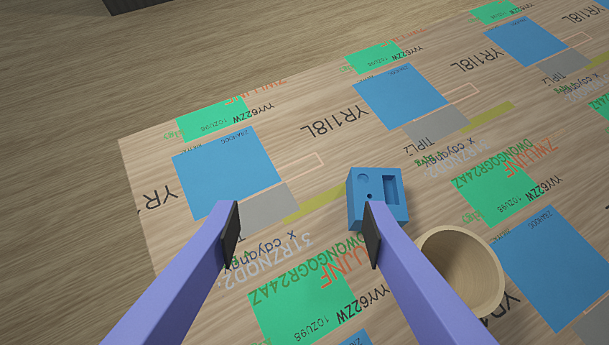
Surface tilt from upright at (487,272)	1°
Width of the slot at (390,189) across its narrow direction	16 millimetres
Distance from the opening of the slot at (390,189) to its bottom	14 millimetres
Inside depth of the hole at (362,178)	3 millimetres
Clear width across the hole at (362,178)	14 millimetres
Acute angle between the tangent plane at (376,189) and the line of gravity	90°
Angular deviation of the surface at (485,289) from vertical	2°
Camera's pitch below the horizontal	63°
